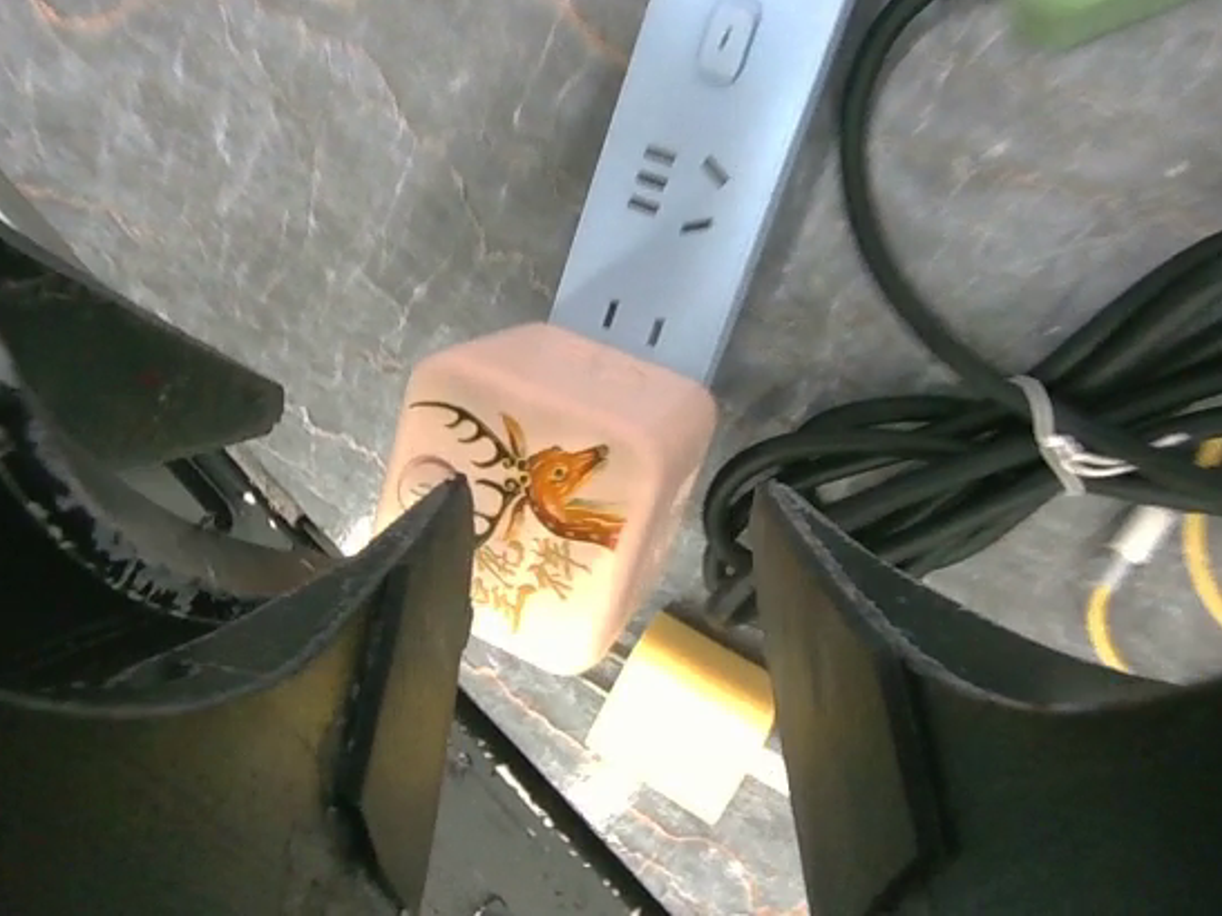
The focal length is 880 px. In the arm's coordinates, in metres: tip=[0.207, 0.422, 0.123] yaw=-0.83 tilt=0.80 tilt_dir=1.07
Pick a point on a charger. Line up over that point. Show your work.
Charger: at (575, 418)
Where the gripper would land: (641, 480)
Offset right in the image: about -0.013 m
Offset up in the image: about 0.011 m
Image right, in the arm's axes = (cos(yaw), sin(yaw)) = (cos(-0.83), sin(-0.83)) = (0.675, -0.738)
Image up, in the arm's axes = (-sin(yaw), cos(yaw)) = (0.738, 0.675)
Move = offset right * image right + offset up * image up = -0.013 * (0.675, -0.738) + 0.011 * (0.738, 0.675) = (-0.001, 0.017) m
Goal = tip + move = (0.207, 0.422) + (-0.001, 0.017) = (0.206, 0.439) m
Length of the move = sqrt((-0.001)^2 + 0.017^2) = 0.017 m
Lined up to begin with (within 0.02 m)? 0.017 < 0.02, so yes
